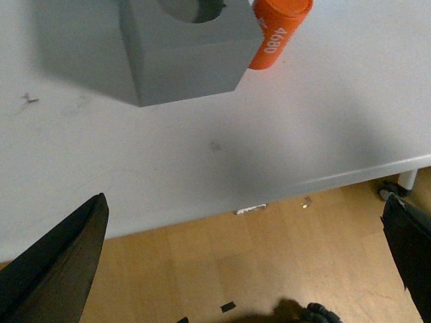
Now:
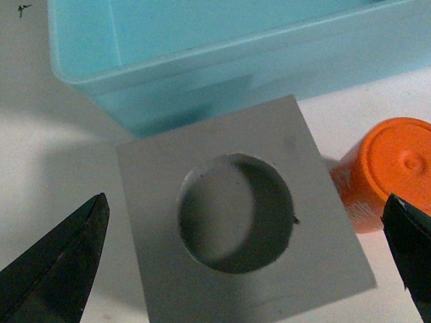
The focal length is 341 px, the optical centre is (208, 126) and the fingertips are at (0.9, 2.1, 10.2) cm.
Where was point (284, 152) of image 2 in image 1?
out of view
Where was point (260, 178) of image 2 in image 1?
out of view
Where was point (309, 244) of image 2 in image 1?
[230, 16]
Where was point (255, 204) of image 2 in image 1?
[200, 6]
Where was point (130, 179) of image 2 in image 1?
out of view
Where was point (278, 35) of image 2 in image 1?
out of view
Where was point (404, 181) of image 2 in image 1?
[281, 0]
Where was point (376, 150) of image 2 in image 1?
out of view
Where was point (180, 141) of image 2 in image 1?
out of view
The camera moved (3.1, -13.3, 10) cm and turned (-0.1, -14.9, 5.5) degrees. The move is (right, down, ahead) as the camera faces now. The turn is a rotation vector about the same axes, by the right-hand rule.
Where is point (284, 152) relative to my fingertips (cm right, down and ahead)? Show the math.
Match in image 1: out of view, so can't triangulate
Depth by eye ~ 15.4 cm
Right of the camera = (x - centre x) * depth / focal length = (284 - 208) * 15.4 / 341 = 3.4 cm
Down from the camera = (y - centre y) * depth / focal length = (152 - 126) * 15.4 / 341 = 1.2 cm
From the fingertips = (right, down, depth) - fingertips = (3.4, 1.2, 15.4) - (0.9, 2.1, 10.2) = (2.5, -0.9, 5.2) cm
Between the fingers? no
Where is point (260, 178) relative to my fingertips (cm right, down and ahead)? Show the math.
Match in image 1: out of view, so can't triangulate
Depth by eye ~ 15.7 cm
Right of the camera = (x - centre x) * depth / focal length = (260 - 208) * 15.7 / 341 = 2.4 cm
Down from the camera = (y - centre y) * depth / focal length = (178 - 126) * 15.7 / 341 = 2.4 cm
From the fingertips = (right, down, depth) - fingertips = (2.4, 2.4, 15.7) - (0.9, 2.1, 10.2) = (1.5, 0.3, 5.5) cm
Between the fingers? no
